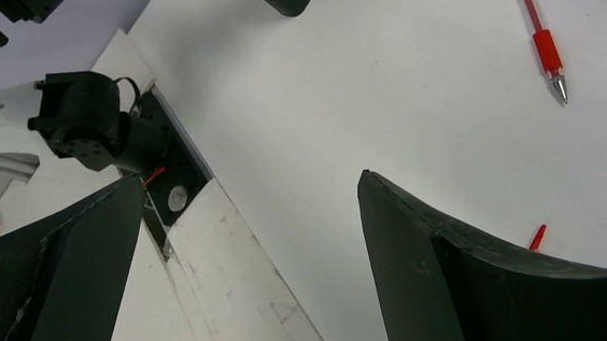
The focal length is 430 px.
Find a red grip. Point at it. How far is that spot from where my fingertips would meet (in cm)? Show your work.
Where the fingertips would meet: at (249, 183), depth ≈ 14.9 cm
Red grip: at (548, 54), depth ≈ 27.7 cm
Ahead = object depth - fingertip depth = 27.7 - 14.9 = 12.8 cm
Right of the fingertips ≈ 19.2 cm
Down from the fingertips ≈ -6.8 cm
Straight-line distance = sqrt(ahead^2 + right^2 + down^2) = sqrt(12.8^2 + 19.2^2 + (-6.8)^2) = 24.1 cm
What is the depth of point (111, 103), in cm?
43.2
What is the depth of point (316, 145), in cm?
38.0
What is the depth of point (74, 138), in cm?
40.3
